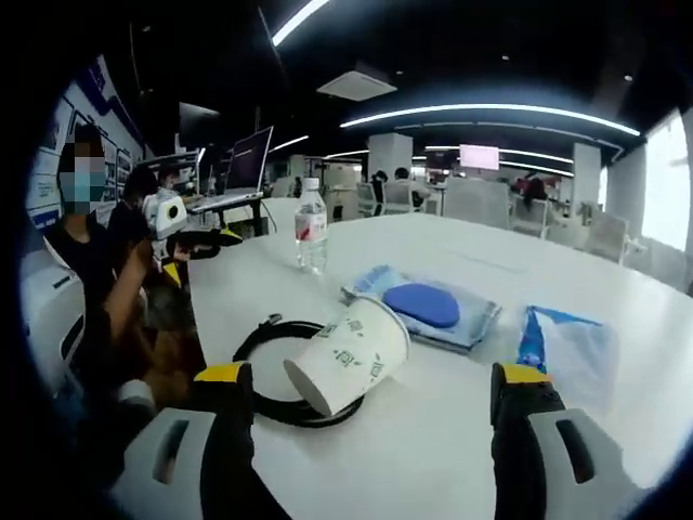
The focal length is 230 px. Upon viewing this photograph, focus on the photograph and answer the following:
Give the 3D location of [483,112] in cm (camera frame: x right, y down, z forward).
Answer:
(242.2, -317.4, 355.3)

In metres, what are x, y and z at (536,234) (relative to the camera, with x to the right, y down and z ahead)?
(1.976, -0.350, 2.136)

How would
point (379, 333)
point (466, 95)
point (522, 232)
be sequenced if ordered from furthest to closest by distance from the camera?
point (466, 95) > point (522, 232) > point (379, 333)

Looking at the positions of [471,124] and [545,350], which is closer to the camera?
[545,350]

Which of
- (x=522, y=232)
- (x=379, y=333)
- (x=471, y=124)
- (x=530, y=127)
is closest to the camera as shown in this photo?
(x=379, y=333)

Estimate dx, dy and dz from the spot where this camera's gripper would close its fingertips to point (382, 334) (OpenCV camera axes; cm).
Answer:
(0.0, -0.4, 3.8)

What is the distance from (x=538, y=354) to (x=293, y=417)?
231 mm

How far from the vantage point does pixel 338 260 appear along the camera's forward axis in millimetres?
508

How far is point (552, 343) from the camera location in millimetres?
168

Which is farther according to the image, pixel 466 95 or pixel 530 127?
pixel 530 127

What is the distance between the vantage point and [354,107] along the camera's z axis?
405.4cm

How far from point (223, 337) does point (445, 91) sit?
14.391ft

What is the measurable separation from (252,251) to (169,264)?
315 millimetres

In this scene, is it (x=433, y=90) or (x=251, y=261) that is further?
(x=433, y=90)

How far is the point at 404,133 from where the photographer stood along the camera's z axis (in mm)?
5329

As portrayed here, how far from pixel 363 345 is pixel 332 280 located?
0.264 metres

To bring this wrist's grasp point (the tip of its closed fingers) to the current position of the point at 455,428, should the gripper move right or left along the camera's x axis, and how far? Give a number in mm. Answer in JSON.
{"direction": "right", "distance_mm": 61}

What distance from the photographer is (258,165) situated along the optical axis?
680mm

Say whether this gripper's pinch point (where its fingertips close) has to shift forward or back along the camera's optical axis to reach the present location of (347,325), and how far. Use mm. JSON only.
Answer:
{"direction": "forward", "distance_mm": 38}

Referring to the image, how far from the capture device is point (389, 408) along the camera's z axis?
0.549ft

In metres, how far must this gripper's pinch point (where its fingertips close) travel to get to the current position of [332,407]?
0.052

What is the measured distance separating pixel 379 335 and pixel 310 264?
296 mm

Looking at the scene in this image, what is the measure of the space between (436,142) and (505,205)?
4633 mm

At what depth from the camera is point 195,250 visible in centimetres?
35.1

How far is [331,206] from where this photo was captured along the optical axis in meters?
5.150

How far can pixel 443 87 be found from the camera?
2821 mm

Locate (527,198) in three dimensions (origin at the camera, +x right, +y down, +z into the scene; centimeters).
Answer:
(182.2, -74.5, 206.5)
